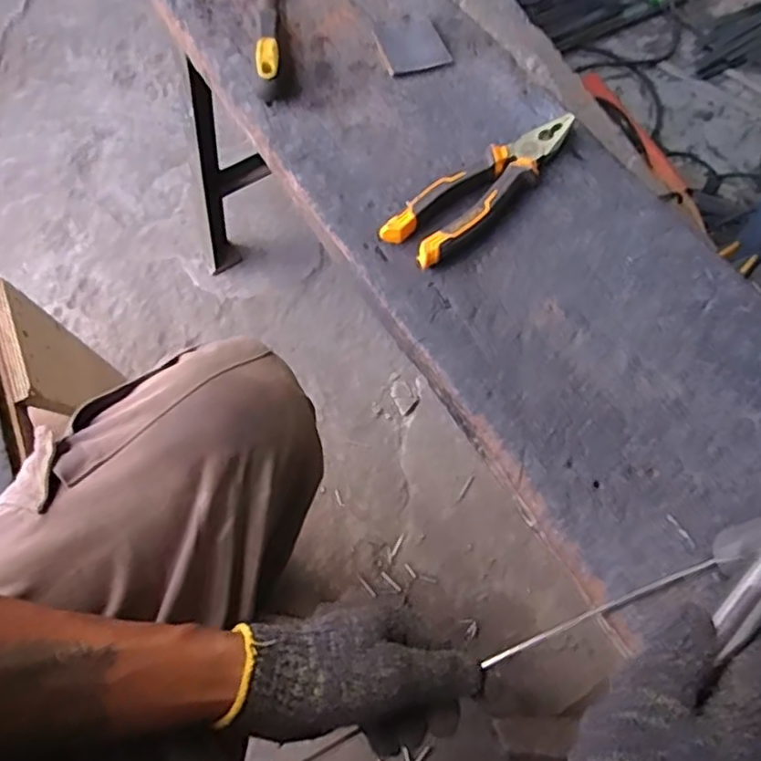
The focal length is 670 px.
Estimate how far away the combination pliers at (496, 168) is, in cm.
54.9
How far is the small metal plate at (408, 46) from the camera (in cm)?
63.2
